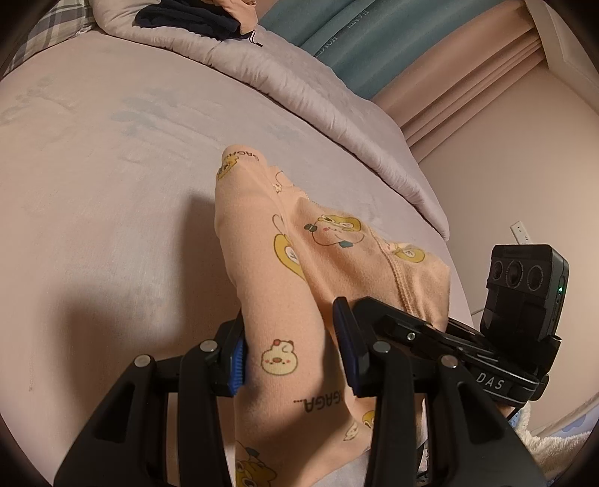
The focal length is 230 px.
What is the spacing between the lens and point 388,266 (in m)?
0.14

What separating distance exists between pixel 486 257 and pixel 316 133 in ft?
4.48

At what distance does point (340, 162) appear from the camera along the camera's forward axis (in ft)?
1.80

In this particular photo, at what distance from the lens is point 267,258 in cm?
9.9

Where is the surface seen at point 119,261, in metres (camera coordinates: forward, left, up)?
(0.139, 0.141, -0.013)

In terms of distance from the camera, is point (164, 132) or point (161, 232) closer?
point (161, 232)

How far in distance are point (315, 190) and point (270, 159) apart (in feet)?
0.30

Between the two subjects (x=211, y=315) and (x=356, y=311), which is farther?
(x=211, y=315)

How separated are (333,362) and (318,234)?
0.08 metres

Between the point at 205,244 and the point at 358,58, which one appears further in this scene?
the point at 358,58

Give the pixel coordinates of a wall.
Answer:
(524, 168)

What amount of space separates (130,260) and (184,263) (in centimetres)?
4.8

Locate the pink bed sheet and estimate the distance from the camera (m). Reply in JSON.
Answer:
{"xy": [112, 168], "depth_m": 0.162}

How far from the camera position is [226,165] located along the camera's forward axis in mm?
138

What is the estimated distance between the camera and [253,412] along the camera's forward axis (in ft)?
0.23

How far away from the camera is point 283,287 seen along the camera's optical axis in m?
0.10

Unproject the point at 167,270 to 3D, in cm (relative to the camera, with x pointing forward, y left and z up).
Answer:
(16.4, 10.8, -2.1)

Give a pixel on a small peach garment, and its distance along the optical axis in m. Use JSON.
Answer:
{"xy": [292, 270], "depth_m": 0.104}

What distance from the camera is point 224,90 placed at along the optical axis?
0.38 m

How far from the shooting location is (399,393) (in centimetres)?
5.3
